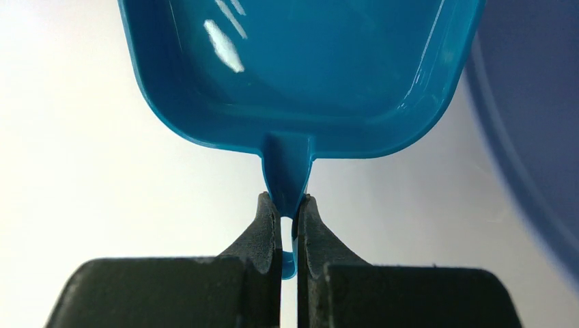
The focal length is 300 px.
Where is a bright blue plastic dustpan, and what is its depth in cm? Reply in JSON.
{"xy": [294, 81], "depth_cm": 12.6}
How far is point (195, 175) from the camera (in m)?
0.249
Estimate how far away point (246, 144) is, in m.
0.119
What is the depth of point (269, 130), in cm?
12.4
